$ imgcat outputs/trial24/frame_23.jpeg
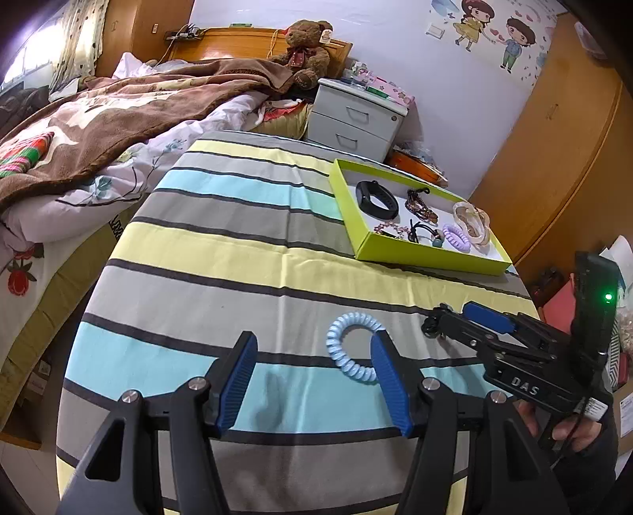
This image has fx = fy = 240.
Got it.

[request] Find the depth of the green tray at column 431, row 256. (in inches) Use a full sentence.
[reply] The z-distance from the camera to the green tray at column 431, row 256 is 9.2 inches.
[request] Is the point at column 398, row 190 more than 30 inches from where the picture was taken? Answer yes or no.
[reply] no
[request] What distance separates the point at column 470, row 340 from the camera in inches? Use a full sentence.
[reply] Looking through the camera, the point at column 470, row 340 is about 6.0 inches away.
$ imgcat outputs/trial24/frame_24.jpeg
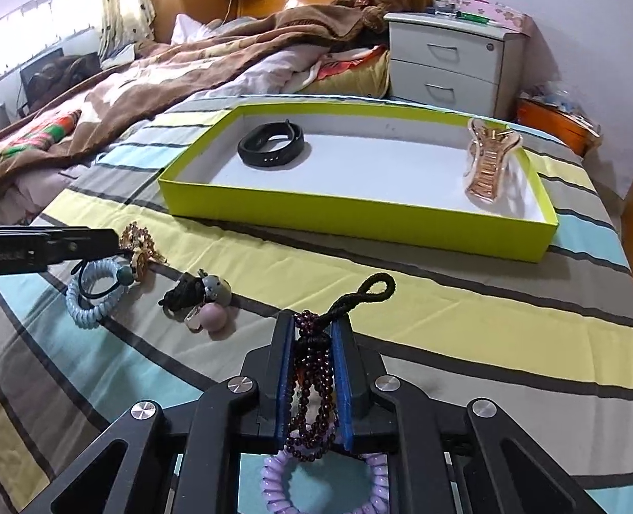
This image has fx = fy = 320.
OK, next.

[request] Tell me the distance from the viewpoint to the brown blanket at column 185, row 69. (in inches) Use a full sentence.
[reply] The brown blanket at column 185, row 69 sits 35.4 inches from the camera.
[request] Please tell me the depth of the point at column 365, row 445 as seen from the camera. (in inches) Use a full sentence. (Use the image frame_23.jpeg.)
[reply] The camera sees the point at column 365, row 445 at a depth of 4.8 inches.
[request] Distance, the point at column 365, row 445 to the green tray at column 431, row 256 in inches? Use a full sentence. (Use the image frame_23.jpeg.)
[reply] The vector from the point at column 365, row 445 to the green tray at column 431, row 256 has a length of 7.5 inches.
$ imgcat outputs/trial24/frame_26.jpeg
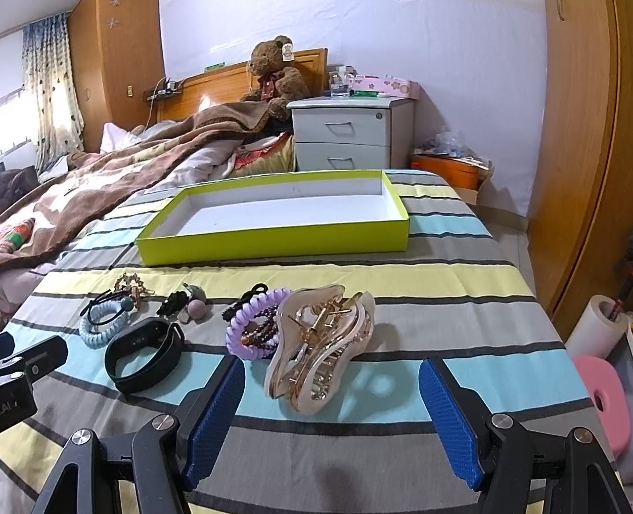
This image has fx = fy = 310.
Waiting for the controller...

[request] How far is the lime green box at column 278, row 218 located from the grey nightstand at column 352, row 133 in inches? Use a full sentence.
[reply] Measured point to point, the lime green box at column 278, row 218 and the grey nightstand at column 352, row 133 are 31.8 inches apart.
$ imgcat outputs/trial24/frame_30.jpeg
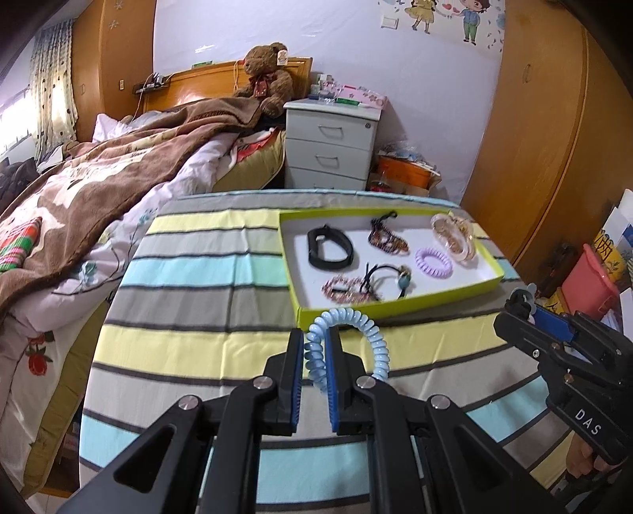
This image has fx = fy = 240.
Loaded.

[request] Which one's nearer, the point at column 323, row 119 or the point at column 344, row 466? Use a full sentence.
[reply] In this photo, of the point at column 323, row 119 and the point at column 344, row 466, the one closer to the camera is the point at column 344, row 466.
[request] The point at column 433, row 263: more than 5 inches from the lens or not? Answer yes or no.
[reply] yes
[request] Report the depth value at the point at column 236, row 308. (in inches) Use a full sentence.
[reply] The distance between the lens and the point at column 236, row 308 is 8.9 inches.
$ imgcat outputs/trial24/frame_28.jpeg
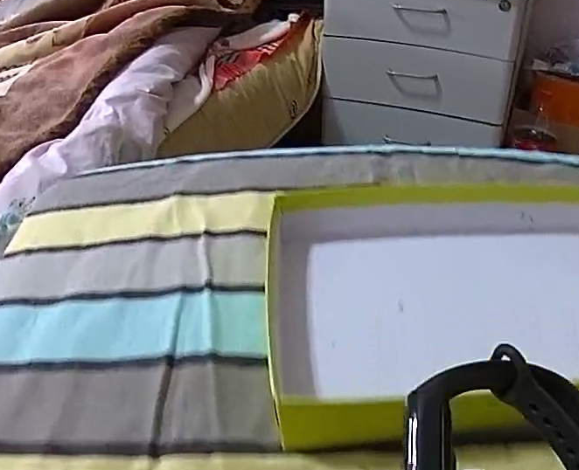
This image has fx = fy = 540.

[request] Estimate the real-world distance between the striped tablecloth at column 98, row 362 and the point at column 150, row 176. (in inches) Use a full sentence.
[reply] The striped tablecloth at column 98, row 362 and the point at column 150, row 176 sit about 7.4 inches from each other.
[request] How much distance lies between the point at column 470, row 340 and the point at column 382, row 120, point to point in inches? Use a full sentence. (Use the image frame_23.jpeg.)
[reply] The point at column 470, row 340 and the point at column 382, row 120 are 39.2 inches apart.
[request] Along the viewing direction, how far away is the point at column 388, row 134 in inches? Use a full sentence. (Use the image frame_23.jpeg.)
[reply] The z-distance from the camera to the point at column 388, row 134 is 34.8 inches.
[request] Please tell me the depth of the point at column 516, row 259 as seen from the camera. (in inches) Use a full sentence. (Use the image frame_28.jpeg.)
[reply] The point at column 516, row 259 is at a depth of 11.9 inches.
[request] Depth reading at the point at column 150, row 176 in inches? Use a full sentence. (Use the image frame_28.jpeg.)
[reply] From the lens, the point at column 150, row 176 is about 16.4 inches away.
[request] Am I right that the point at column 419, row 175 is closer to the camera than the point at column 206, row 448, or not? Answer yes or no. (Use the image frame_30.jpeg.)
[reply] no
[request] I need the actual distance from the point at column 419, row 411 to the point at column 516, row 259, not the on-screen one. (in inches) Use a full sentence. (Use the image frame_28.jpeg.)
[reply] Taking depth into account, the point at column 419, row 411 and the point at column 516, row 259 are 8.5 inches apart.
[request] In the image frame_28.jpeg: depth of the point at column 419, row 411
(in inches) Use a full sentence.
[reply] The depth of the point at column 419, row 411 is 4.6 inches.
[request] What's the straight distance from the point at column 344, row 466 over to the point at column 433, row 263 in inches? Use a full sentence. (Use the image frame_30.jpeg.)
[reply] Measured point to point, the point at column 344, row 466 and the point at column 433, row 263 are 10.4 inches apart.
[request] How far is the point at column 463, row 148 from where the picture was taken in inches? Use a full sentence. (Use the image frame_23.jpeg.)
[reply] The z-distance from the camera to the point at column 463, row 148 is 44.3 inches.
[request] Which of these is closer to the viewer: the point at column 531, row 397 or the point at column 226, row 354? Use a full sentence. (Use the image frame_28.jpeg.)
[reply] Comparing how far the point at column 531, row 397 and the point at column 226, row 354 are from the camera, the nearer is the point at column 531, row 397.
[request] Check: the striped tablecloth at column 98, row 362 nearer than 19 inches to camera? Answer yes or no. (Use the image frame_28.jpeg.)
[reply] yes
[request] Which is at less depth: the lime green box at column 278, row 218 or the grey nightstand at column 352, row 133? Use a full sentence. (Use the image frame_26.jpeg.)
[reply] The lime green box at column 278, row 218 and the grey nightstand at column 352, row 133 differ in depth, and the closer of them is the lime green box.
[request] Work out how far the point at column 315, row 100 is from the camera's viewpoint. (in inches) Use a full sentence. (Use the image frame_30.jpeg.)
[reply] From the lens, the point at column 315, row 100 is about 39.2 inches away.
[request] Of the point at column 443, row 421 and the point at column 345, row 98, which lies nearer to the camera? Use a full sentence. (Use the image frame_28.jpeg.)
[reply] In the comparison between the point at column 443, row 421 and the point at column 345, row 98, the closer to the camera is the point at column 443, row 421.
